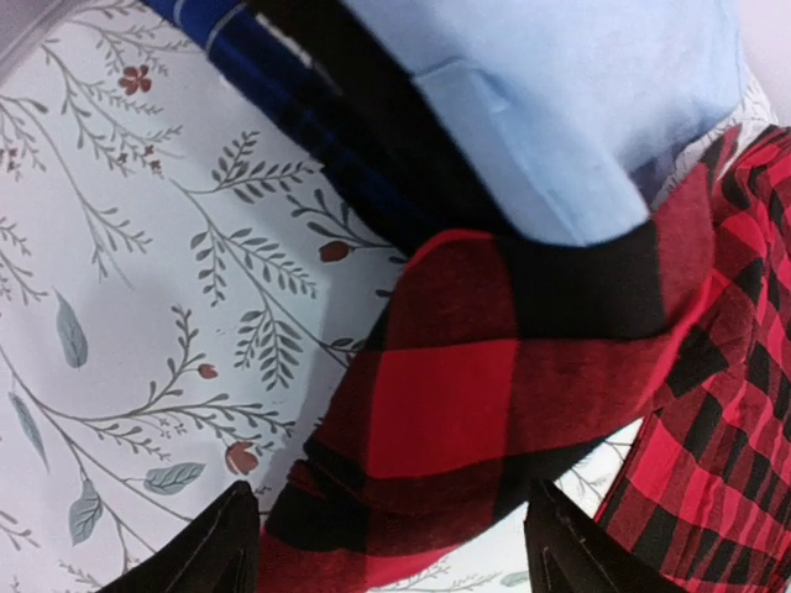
Operator: If one arm comes in from the left edge of the photo and another from the right, which arm is nearer to the cloth near x=539, y=85, right or left?
Robot: right
Operator: Were the photo reflected across its vertical midline, where would the cloth near x=539, y=85 end up, right or left?
Robot: left
